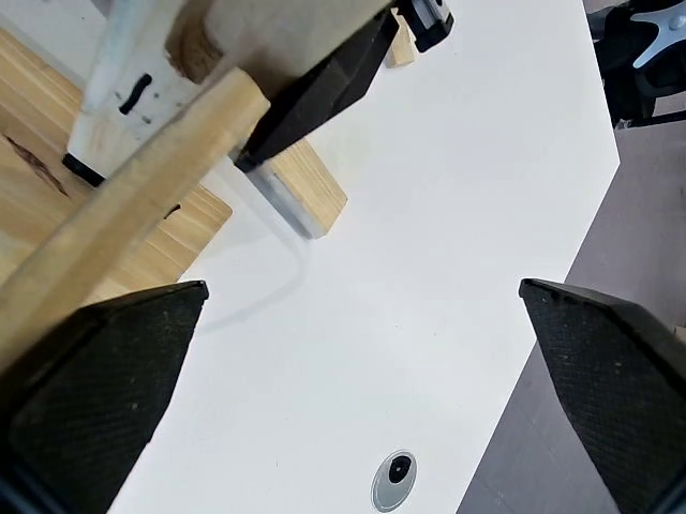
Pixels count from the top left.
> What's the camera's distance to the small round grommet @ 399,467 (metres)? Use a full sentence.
The camera depth at the small round grommet @ 399,467 is 0.332 m.
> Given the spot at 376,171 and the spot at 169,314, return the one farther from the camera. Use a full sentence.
For the spot at 376,171 versus the spot at 169,314, the deeper object is the spot at 376,171.
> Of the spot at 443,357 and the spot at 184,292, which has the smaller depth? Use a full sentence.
Of the two, the spot at 443,357 and the spot at 184,292, the one nearest the camera is the spot at 184,292.
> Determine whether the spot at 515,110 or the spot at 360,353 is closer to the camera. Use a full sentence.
Of the spot at 360,353 and the spot at 515,110, the one nearer the lens is the spot at 360,353.
